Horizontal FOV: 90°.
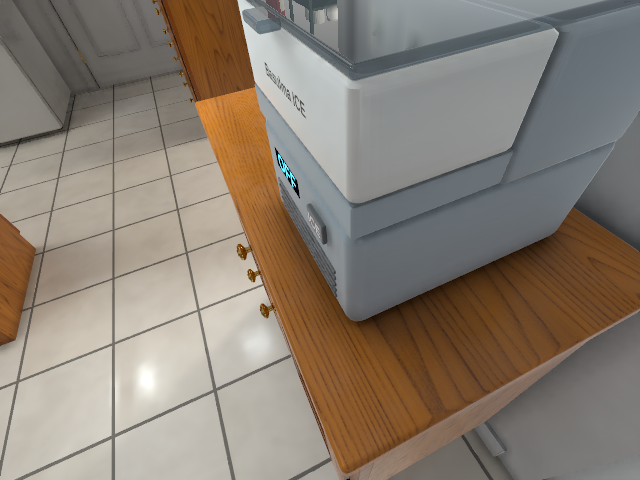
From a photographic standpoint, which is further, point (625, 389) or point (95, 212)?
point (95, 212)

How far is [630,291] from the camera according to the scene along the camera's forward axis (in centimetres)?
32.9

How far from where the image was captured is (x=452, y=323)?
0.319 meters

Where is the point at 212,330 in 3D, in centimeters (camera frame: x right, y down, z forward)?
(-38.4, 32.3, 114.8)

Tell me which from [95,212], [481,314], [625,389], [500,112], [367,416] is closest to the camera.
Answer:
[500,112]

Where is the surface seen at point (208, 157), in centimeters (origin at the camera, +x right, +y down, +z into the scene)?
(-65.7, -48.6, 189.6)

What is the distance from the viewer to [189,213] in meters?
1.576

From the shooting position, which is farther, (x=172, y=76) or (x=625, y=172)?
(x=172, y=76)

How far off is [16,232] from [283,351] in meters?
1.302

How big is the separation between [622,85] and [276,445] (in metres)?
1.015

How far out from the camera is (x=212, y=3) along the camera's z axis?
5.213ft

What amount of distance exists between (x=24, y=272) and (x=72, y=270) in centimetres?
18.1

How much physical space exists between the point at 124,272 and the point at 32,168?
1237mm

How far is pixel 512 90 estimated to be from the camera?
0.186 m

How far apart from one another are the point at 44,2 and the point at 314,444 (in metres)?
3.223

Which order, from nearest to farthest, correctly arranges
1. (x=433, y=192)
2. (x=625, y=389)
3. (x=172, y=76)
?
(x=433, y=192) < (x=625, y=389) < (x=172, y=76)

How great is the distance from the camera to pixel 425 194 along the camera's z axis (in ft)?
0.720

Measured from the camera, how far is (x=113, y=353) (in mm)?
1118

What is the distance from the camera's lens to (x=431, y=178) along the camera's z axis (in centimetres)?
21.3

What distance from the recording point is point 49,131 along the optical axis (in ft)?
7.416

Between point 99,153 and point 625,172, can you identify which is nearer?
point 625,172

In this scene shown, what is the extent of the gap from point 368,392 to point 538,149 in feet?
0.781

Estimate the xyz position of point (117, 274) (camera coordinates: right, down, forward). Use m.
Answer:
(-0.850, 0.145, 1.351)
